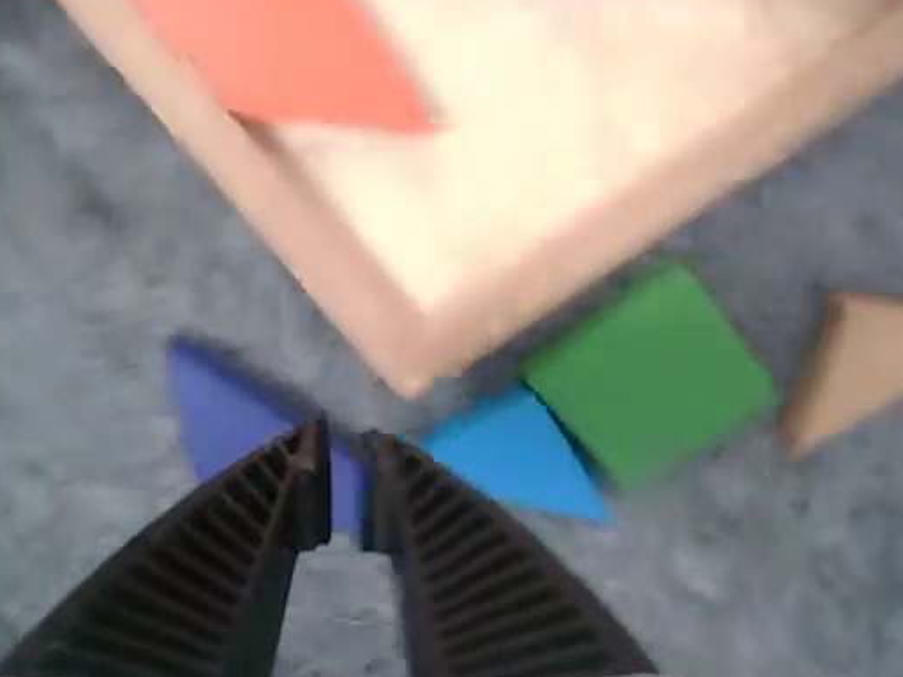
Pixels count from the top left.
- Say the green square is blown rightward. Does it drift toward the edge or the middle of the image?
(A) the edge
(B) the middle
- (A) the edge
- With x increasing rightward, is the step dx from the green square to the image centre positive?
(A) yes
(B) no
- (B) no
